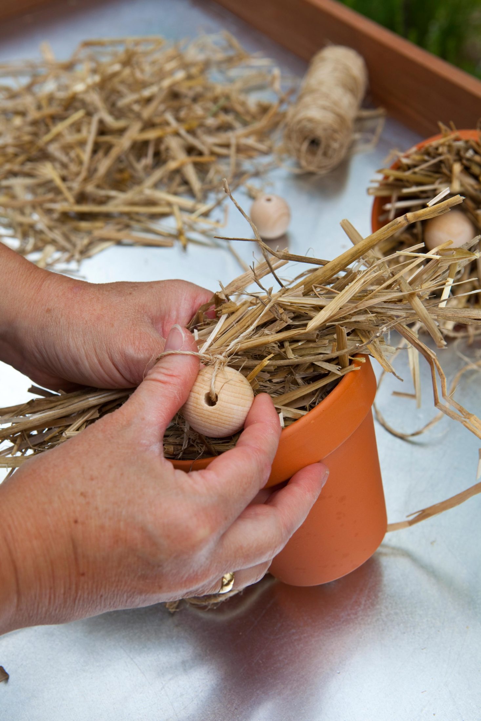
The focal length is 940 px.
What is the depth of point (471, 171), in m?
0.506
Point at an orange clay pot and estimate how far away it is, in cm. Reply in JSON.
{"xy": [344, 488], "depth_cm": 39.1}
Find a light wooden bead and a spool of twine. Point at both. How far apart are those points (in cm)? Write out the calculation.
Light wooden bead: at (223, 405), depth ≈ 36.2 cm
Spool of twine: at (326, 109), depth ≈ 61.8 cm
Gap across the image ≈ 19.3 cm
Depth gap = 61.8 - 36.2 = 25.6 cm
Total distance = √(gap across the image² + depth gap²) = √(19.3² + 25.6²) = 32.1 cm
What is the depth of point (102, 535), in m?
0.329
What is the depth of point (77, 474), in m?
0.336
